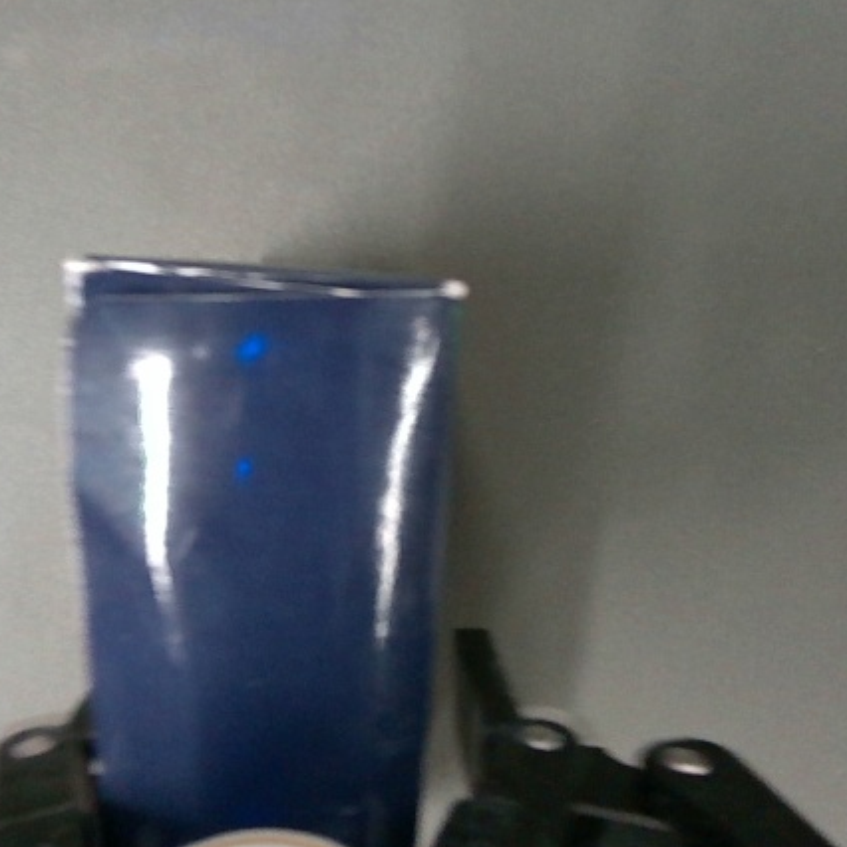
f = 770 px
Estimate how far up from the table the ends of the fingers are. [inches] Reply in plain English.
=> The fingertips are 1.9 in off the table.
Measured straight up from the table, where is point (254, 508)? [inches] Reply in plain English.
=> Measured up from the table, point (254, 508) is at 3.7 in.
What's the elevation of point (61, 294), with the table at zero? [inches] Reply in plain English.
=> Point (61, 294) is 0.0 in above the table.
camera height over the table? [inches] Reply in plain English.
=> The lens's height over the table is 7.8 in.
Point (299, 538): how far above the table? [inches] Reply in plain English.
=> Measured up from the table, point (299, 538) is at 3.7 in.
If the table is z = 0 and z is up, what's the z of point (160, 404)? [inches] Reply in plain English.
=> Point (160, 404) is 3.9 in above the table.
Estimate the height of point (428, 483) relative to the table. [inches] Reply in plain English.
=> Point (428, 483) is 3.4 in above the table.
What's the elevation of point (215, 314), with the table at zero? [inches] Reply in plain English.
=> Point (215, 314) is 3.8 in above the table.
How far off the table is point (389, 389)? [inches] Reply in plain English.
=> Measured up from the table, point (389, 389) is at 3.6 in.
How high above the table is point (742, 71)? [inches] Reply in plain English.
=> Point (742, 71) is 0.0 in above the table.
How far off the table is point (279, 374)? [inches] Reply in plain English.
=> Point (279, 374) is 3.8 in above the table.
